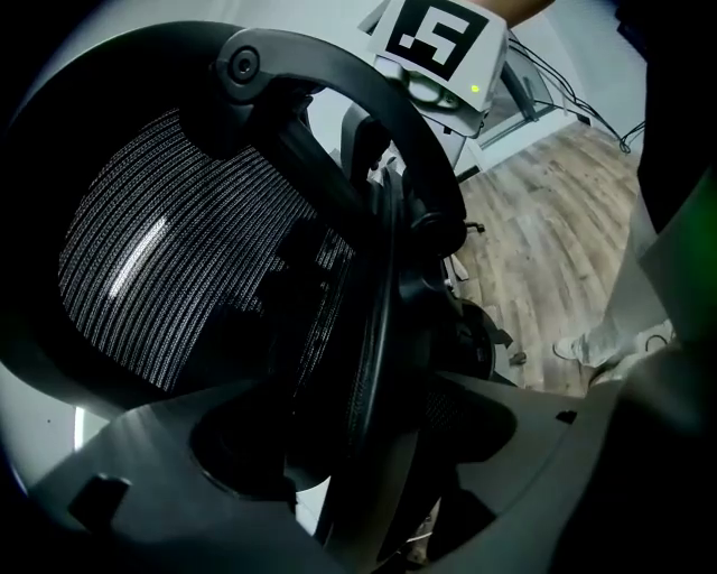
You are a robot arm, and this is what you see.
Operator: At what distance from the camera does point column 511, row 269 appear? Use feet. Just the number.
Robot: 2.8
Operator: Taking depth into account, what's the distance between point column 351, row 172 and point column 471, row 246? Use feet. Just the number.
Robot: 4.6
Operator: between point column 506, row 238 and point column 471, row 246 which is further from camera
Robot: point column 471, row 246
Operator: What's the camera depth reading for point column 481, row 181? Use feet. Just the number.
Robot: 4.4
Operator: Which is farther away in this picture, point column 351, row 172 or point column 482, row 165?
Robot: point column 482, row 165
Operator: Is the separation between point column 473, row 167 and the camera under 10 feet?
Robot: yep
